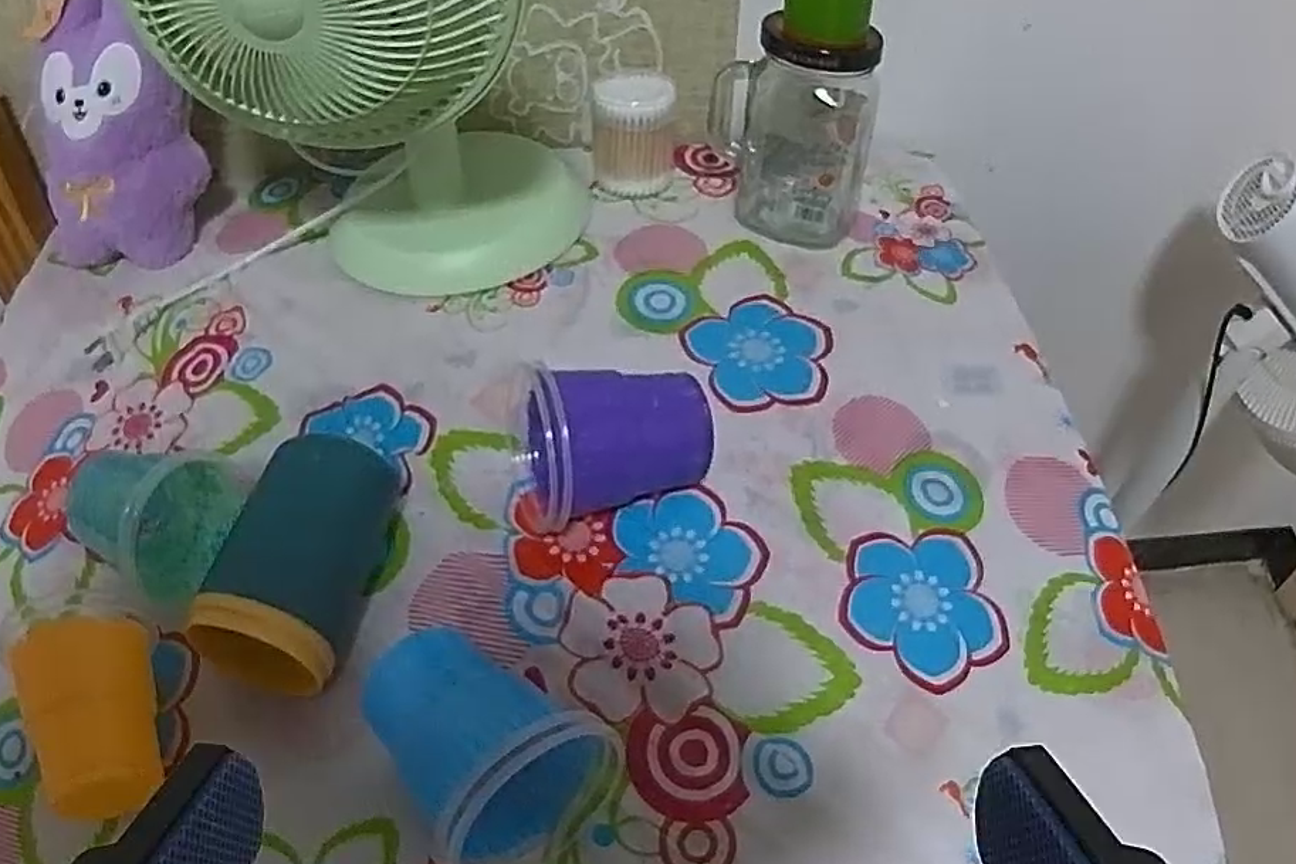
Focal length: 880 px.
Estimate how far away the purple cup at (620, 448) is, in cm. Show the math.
Physical size ≈ 5.9 cm
Edge pixels: (600, 371), (634, 500)
Size in pixels = √((634 − 600)² + (500 − 371)²) = 133 px
Distance from the camera = focal length × physical size / size in pixels = 880 × 5.9 / 133 = 39.0 cm
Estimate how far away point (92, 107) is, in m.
0.463
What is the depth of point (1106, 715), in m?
0.344
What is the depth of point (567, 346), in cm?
48.6
